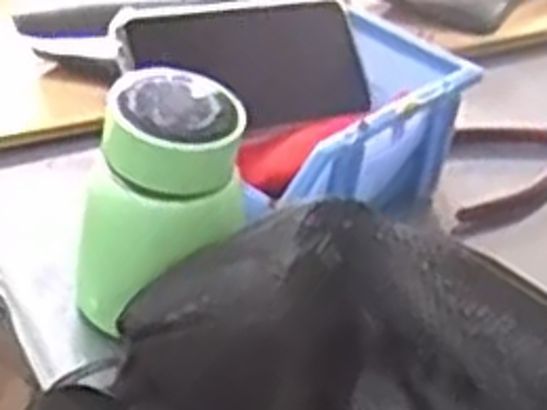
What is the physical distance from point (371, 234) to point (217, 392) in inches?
3.70

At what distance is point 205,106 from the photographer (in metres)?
0.589

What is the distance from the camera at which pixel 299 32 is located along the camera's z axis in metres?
0.758

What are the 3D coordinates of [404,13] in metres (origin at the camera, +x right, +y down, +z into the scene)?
(0.095, -0.140, 0.942)

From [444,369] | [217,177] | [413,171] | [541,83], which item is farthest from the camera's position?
[541,83]

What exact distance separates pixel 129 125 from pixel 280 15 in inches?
8.26

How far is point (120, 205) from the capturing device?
59.4 centimetres

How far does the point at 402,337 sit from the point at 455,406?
0.121ft

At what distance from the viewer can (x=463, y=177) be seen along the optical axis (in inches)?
31.12

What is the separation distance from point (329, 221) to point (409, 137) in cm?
18.6

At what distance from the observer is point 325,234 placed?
0.547 metres

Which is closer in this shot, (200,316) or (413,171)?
(200,316)

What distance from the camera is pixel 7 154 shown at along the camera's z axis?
73.6 cm

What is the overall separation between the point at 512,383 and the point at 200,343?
123mm

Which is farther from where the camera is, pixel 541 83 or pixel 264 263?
pixel 541 83

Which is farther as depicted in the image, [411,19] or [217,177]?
[411,19]

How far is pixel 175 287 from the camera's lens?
537 mm

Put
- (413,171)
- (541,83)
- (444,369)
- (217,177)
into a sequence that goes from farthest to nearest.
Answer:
(541,83), (413,171), (217,177), (444,369)

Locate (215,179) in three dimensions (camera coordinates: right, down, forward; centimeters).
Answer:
(-2.7, -1.2, 58.6)

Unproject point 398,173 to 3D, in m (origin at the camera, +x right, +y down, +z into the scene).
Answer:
(0.072, -0.018, 0.741)

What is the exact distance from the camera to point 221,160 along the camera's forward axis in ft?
1.918

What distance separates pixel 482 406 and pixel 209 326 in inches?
4.38

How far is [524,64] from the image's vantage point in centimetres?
90.7
